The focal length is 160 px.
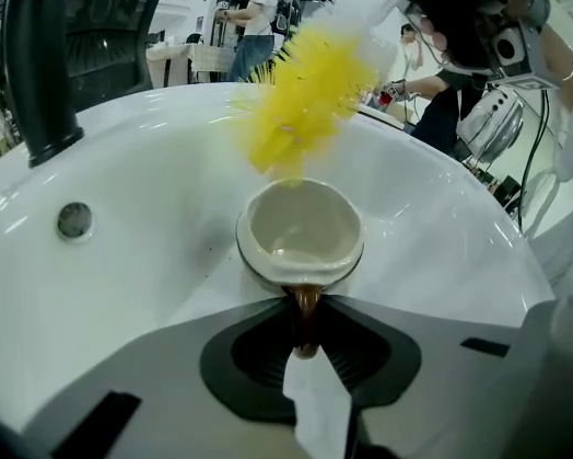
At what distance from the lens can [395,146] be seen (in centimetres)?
18.0

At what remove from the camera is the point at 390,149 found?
18.2 cm

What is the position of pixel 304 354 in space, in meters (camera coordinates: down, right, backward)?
(0.082, 0.010, -0.094)

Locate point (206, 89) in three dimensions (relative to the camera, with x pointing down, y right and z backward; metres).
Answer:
(-0.173, -0.105, -0.157)

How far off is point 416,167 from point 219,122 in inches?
9.58

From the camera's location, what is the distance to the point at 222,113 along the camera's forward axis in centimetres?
12.7

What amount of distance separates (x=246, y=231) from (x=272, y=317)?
5.8 centimetres

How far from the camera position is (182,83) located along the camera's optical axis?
1.317 meters

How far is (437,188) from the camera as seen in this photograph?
0.560 feet

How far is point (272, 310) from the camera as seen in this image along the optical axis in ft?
0.262

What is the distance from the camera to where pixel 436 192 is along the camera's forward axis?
0.562 ft

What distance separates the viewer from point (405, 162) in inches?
7.13

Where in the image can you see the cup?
(300, 228)
